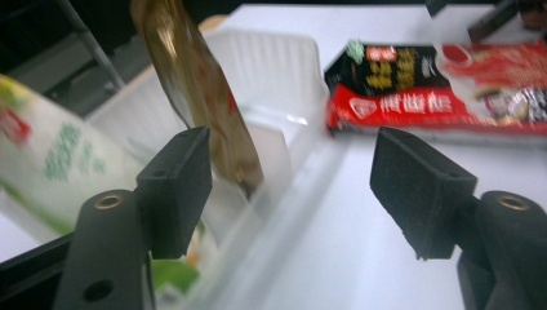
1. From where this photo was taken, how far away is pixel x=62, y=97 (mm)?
I'd estimate 1816 mm.
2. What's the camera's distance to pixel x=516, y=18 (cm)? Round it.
36 cm or so.
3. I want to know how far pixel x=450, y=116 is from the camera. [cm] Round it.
Looks like 24 cm.
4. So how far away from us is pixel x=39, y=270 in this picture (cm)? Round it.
Its depth is about 6 cm.
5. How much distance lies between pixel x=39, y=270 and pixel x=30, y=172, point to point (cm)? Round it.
About 14 cm, straight-line.
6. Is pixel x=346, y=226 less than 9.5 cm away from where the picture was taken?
No.
